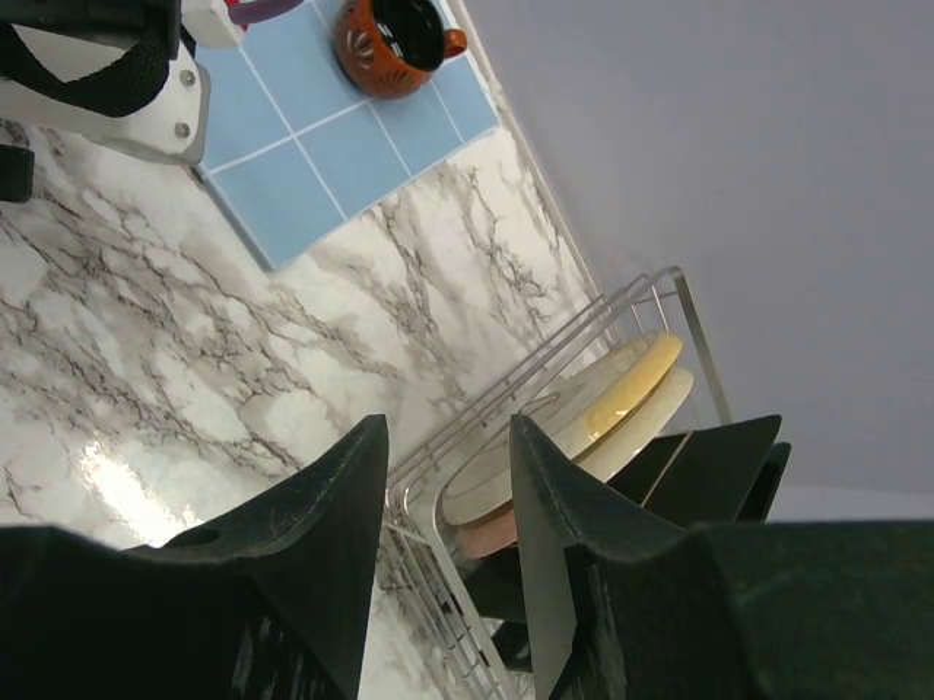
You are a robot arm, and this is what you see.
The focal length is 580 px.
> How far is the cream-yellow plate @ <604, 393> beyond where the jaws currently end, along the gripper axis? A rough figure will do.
roughly 0.11 m
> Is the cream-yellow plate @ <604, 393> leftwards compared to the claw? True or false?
false
